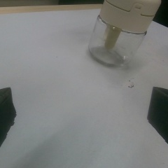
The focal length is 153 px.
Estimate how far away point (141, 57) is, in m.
0.325
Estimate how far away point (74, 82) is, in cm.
22.5
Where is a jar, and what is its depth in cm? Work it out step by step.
Location: (118, 38)
Edges: (98, 15), (144, 37)
Apparent span = √((144 − 98)² + (37 − 15)²) = 51 px
Real span ≈ 8.2 cm
Depth = focal length × real span ÷ apparent span = 153 × 8.2 ÷ 51 = 24.6 cm
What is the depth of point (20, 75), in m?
0.213
